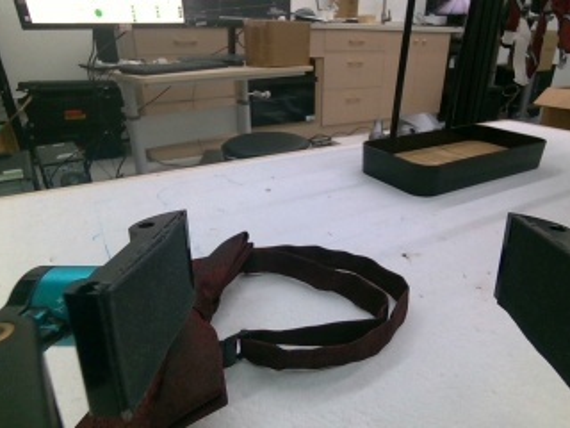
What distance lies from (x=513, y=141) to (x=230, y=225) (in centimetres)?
36.2

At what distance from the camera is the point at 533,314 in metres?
0.080

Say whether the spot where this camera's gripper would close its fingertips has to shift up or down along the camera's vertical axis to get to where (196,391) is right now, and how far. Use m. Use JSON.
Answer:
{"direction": "down", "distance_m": 0.050}

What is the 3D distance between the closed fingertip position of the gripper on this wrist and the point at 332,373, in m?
0.083

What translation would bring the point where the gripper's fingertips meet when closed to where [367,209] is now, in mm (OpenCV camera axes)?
(54, -11, 210)

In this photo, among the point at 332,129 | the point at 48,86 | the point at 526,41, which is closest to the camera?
the point at 526,41

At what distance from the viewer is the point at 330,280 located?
0.218 metres

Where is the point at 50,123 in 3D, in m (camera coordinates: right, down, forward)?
(-1.316, -0.507, 2.244)

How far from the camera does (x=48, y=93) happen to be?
7.150 ft

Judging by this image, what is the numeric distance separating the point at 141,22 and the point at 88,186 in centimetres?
142.8

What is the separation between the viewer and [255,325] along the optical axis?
19.8 centimetres

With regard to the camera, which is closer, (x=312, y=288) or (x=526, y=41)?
(x=312, y=288)

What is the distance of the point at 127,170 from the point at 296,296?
2.324 metres

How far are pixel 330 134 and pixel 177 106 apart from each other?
111.0 cm

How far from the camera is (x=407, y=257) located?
0.832 ft

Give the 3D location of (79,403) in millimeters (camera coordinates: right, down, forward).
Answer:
(-82, 76, 158)

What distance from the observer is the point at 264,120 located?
102.65 inches

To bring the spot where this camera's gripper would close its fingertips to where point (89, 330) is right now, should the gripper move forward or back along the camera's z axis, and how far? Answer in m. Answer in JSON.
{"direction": "back", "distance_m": 0.049}

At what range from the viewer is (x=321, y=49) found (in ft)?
8.436

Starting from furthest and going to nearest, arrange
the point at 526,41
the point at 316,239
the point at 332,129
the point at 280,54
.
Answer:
the point at 332,129
the point at 280,54
the point at 526,41
the point at 316,239

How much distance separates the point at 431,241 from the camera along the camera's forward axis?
27.1cm

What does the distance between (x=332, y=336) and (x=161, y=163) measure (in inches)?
97.86

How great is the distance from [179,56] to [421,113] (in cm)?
184.4

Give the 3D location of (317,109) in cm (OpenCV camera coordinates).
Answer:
(23.8, -73.9, 273.6)

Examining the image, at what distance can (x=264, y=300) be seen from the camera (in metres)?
0.216

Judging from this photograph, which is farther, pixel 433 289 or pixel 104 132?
pixel 104 132

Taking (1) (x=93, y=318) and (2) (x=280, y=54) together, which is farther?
(2) (x=280, y=54)
